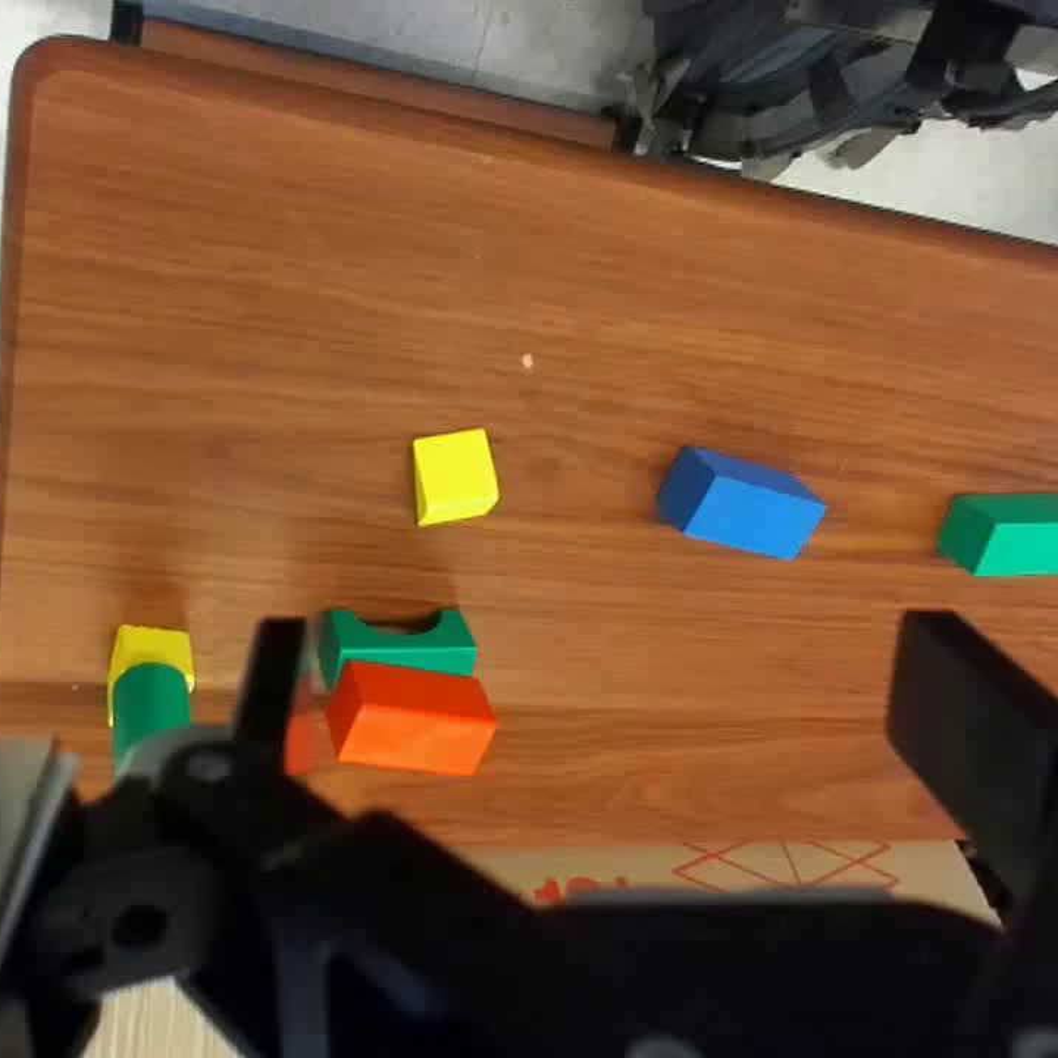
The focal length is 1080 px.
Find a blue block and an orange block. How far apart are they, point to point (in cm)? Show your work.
Blue block: pixel (735, 504), depth ≈ 45.0 cm
Orange block: pixel (407, 717), depth ≈ 42.9 cm
Offset in the image plane ≈ 16.1 cm
Depth offset = 45.0 − 42.9 = 2.1 cm
Straight-line distance = √(offset in the image plane² + depth offset²) = √(16.1² + 2.1²) = 16.2 cm
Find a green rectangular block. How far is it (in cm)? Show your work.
Location: (1021, 534)
Edge pixels: (1018, 493), (1021, 574)
Size in pixels = √((1021 − 1018)² + (574 − 493)²) = 81 px
Physical size ≈ 3.9 cm
Depth = focal length × physical size / size in pixels = 1080 × 3.9 / 81 = 52.0 cm
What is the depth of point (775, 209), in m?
0.41
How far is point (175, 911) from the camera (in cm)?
11.4
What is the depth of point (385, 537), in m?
0.44
